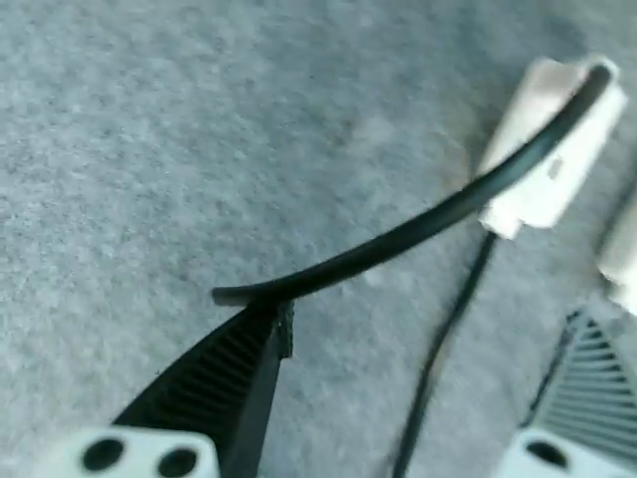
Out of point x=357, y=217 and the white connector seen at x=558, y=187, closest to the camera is the white connector seen at x=558, y=187.
